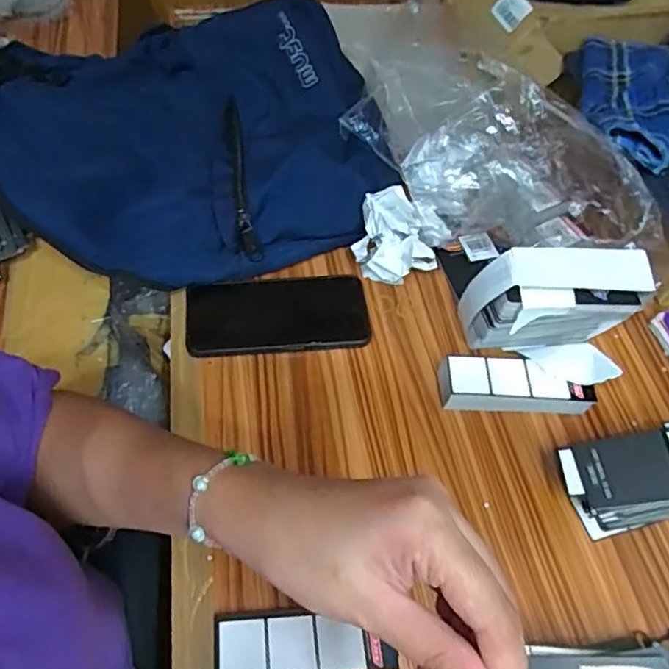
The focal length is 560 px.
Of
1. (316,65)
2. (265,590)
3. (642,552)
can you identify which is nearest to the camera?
(265,590)

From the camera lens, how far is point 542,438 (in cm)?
50.6

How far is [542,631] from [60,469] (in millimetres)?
351

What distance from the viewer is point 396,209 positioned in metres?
0.544

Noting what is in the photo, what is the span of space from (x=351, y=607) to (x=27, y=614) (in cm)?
14.5

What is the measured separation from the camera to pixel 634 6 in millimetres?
605

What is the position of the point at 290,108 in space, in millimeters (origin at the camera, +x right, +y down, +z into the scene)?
(-50, -249, 602)

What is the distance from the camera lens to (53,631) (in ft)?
0.813

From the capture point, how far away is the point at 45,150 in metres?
0.508

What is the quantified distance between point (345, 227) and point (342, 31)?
1.297ft

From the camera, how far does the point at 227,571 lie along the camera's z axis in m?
0.419

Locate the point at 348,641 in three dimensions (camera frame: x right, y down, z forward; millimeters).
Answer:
(7, 205, 384)

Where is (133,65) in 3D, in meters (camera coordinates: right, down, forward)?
(-0.244, -0.326, 0.642)

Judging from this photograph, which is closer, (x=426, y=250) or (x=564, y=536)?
(x=564, y=536)

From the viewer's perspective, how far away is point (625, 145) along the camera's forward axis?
1.659ft

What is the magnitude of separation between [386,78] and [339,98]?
61mm

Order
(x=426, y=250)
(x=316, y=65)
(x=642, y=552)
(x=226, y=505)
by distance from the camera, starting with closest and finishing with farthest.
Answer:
(x=226, y=505) < (x=642, y=552) < (x=426, y=250) < (x=316, y=65)

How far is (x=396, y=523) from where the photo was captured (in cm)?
20.9

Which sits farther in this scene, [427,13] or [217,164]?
[217,164]

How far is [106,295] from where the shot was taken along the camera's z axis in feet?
1.734

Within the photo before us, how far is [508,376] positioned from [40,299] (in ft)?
1.443

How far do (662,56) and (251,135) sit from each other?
0.422m

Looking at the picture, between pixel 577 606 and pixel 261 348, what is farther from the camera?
pixel 261 348
